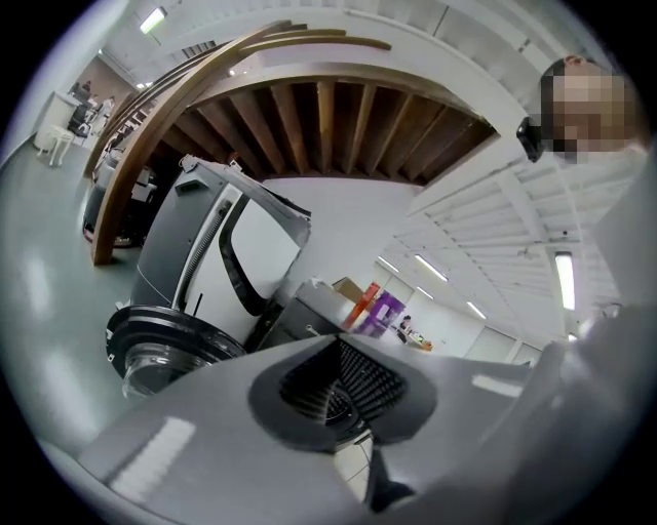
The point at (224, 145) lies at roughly 110.2 centimetres from the camera.
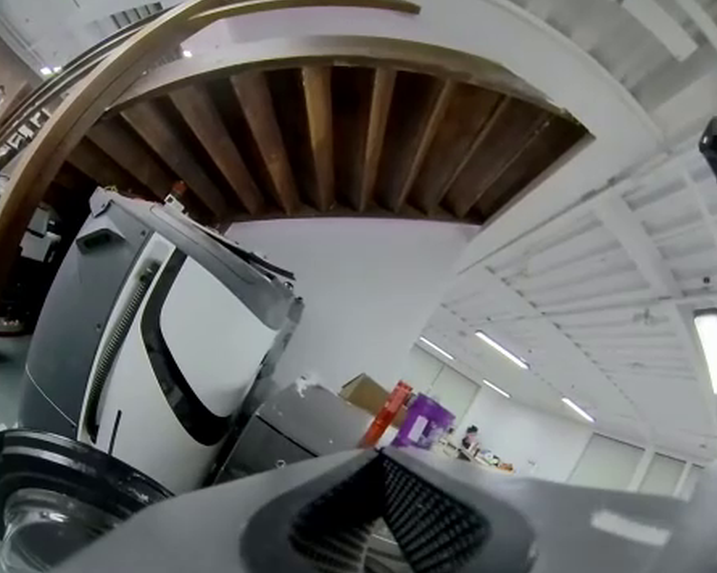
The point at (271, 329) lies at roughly 65.9 centimetres from the camera.
